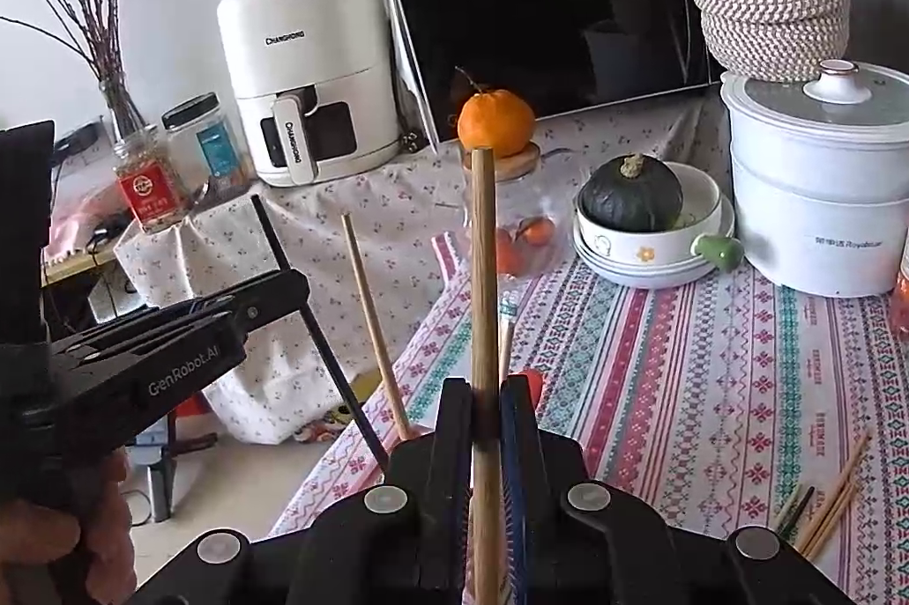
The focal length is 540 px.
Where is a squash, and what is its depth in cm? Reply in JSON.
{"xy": [634, 194], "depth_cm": 50.2}
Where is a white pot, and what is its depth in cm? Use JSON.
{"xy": [830, 154], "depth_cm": 36.1}
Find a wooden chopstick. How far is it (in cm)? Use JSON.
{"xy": [404, 420], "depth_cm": 31.0}
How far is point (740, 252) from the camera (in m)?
0.447
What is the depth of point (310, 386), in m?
0.744
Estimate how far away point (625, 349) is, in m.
0.468
